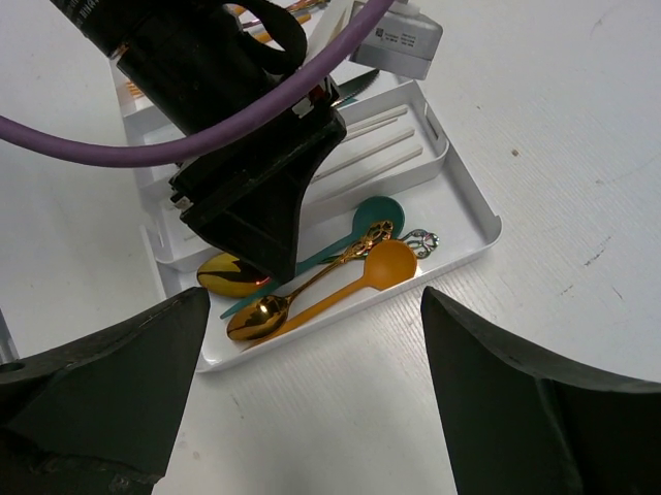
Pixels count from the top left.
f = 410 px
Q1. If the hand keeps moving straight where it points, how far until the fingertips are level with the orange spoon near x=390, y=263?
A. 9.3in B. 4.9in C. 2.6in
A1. B

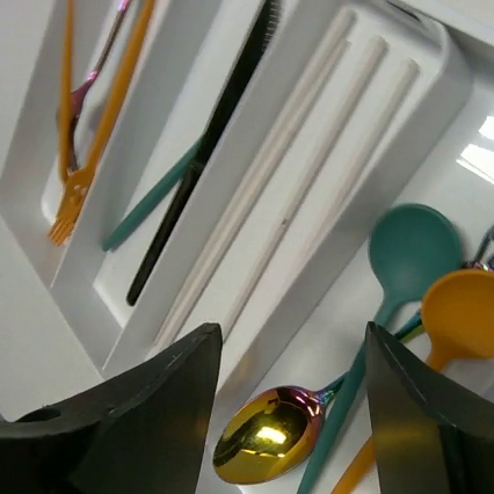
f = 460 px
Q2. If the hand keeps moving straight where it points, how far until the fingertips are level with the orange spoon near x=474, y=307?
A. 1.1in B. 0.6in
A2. A

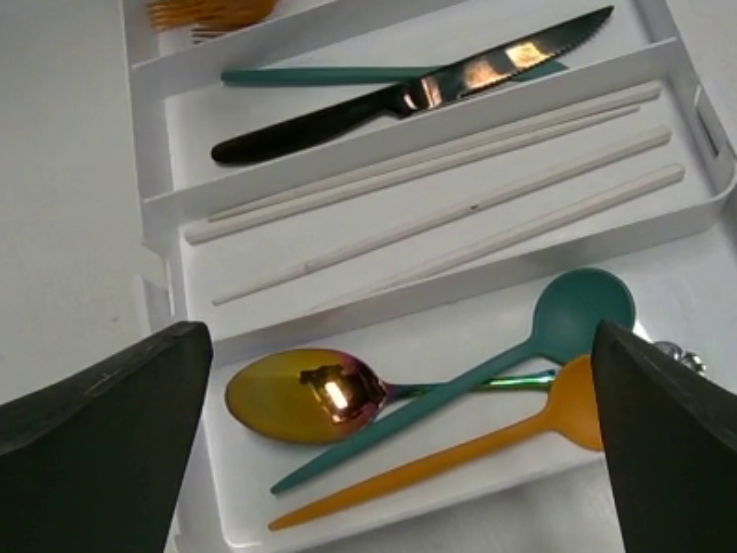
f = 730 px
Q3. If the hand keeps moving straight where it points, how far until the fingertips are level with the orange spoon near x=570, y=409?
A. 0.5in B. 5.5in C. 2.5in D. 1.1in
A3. C

